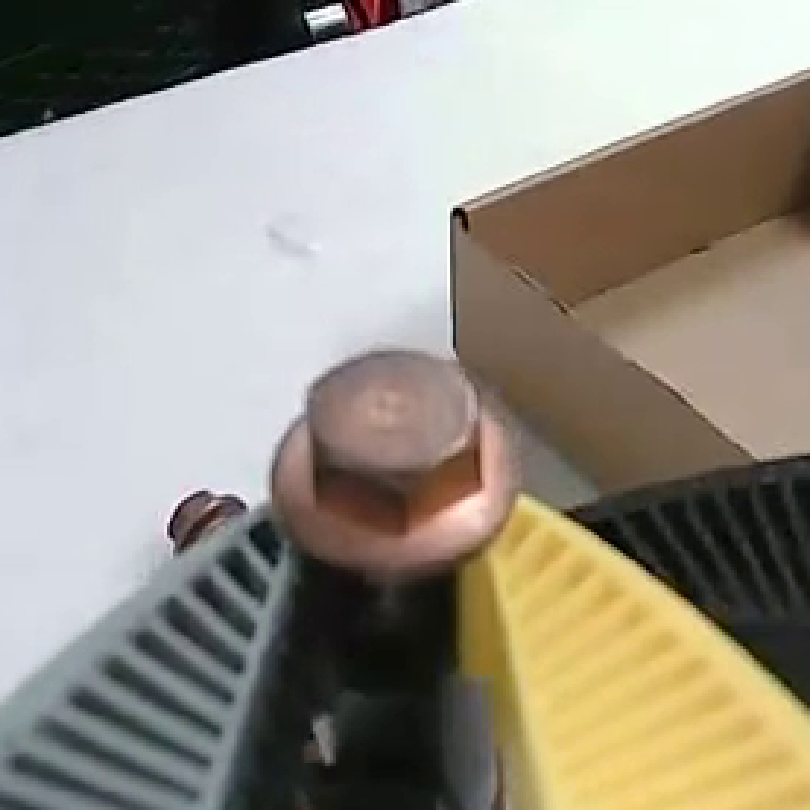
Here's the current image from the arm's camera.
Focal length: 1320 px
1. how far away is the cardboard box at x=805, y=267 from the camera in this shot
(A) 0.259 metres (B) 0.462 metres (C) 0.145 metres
B
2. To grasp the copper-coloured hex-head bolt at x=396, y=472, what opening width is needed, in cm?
2.0 centimetres
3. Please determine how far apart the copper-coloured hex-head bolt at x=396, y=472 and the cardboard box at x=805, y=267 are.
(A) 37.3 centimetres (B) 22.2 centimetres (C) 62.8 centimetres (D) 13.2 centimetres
A
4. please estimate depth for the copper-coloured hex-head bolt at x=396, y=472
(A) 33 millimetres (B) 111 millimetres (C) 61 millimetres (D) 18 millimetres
B
